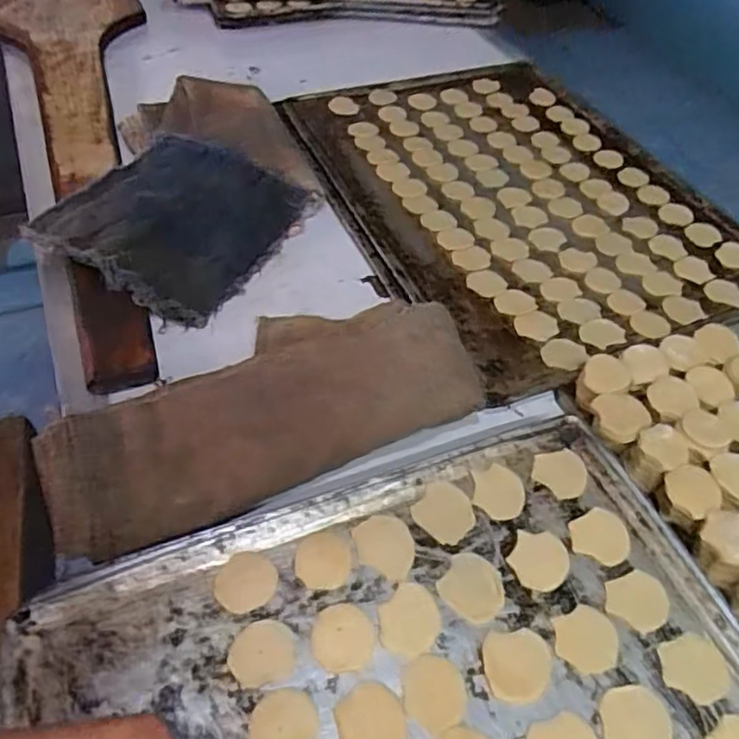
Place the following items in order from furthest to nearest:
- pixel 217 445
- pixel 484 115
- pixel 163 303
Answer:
pixel 484 115 > pixel 163 303 > pixel 217 445

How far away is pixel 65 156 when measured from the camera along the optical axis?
1.958ft

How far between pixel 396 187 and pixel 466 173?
0.076 m

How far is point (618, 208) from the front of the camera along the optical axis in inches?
24.08

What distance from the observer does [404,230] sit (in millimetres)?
582

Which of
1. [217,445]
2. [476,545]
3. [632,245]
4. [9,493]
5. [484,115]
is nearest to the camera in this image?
[476,545]

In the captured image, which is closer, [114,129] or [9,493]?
[114,129]

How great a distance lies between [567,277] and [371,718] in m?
0.380

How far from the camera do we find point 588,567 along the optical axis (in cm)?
35.5

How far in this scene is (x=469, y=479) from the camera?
1.266ft

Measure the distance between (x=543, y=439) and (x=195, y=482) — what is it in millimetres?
212

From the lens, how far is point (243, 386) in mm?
438

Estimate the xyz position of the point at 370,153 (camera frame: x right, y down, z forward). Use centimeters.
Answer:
(0.1, -22.2, 65.6)

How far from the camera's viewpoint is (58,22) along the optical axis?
769 millimetres

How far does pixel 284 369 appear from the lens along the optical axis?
44.7cm

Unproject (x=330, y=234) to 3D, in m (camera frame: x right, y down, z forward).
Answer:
(-0.034, -0.119, 0.568)

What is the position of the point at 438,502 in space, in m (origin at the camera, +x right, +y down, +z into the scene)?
(0.039, 0.075, 0.375)

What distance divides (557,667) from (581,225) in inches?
15.99

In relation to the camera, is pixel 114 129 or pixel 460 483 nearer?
pixel 460 483

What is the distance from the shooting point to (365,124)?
688mm

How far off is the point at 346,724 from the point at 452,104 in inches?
25.69

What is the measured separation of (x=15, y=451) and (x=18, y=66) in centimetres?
59.9

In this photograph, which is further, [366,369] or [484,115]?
[484,115]
